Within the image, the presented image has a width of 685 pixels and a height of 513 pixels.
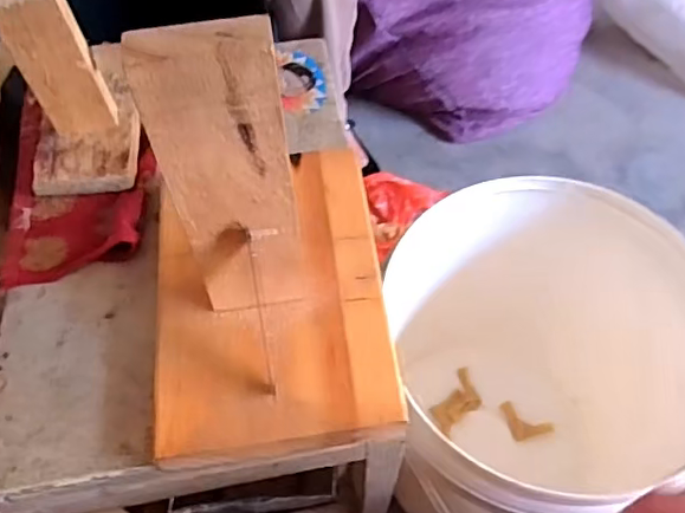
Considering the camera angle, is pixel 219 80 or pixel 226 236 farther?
pixel 226 236

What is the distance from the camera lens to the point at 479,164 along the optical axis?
1121mm

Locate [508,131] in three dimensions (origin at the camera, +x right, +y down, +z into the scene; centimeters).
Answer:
(28.5, -21.5, 116.0)

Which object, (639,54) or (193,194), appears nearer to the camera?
(193,194)

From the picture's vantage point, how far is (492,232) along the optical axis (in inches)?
25.52

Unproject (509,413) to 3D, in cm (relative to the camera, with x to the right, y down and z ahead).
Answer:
(21.7, 20.4, 87.4)

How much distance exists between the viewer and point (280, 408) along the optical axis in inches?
14.80

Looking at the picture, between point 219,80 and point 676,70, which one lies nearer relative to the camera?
point 219,80

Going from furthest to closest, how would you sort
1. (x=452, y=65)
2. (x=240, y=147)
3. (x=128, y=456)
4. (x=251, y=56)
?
(x=452, y=65) > (x=128, y=456) > (x=240, y=147) > (x=251, y=56)

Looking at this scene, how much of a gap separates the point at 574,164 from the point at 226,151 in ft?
3.04

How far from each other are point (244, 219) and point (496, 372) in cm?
62.2

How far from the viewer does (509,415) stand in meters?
0.87

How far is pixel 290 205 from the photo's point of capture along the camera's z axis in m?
0.33

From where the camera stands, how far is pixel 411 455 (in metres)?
0.53

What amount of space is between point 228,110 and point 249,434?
0.19m

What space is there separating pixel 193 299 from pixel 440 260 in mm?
289

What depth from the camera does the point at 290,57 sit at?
57.9cm

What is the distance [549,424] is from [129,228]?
0.62 m

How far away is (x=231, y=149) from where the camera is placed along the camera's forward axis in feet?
0.97

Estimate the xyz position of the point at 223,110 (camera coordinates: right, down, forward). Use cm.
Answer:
(-4.9, -6.0, 27.6)

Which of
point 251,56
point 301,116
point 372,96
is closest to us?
point 251,56

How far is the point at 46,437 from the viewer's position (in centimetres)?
39.7

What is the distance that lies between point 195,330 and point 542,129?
3.053 feet
